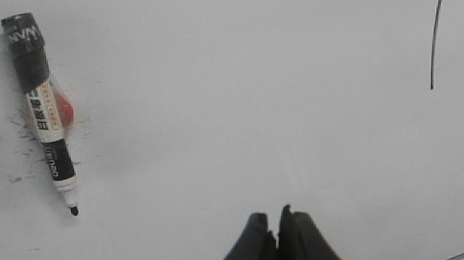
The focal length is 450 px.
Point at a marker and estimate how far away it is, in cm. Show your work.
Pixel: (21, 29)
Endpoints: (18, 15), (73, 215)
Span in pixels = √((73 - 18)² + (215 - 15)²) = 207 px
Actual span ≈ 13.8 cm
Depth = focal length · actual span / span in pixels = 450 · 13.8 / 207 = 30.0 cm
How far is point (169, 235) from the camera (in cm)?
37.7
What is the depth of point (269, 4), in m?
0.348
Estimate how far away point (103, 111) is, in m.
0.331
